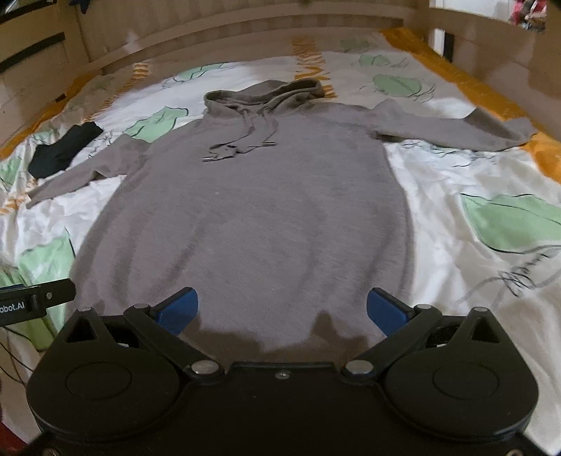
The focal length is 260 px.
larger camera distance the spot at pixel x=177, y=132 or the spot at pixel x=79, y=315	the spot at pixel x=177, y=132
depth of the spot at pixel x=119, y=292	24.0 centimeters
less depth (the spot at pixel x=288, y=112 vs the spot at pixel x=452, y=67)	the spot at pixel x=288, y=112
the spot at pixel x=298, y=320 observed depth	20.3 centimeters
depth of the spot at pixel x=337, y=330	19.0 centimeters
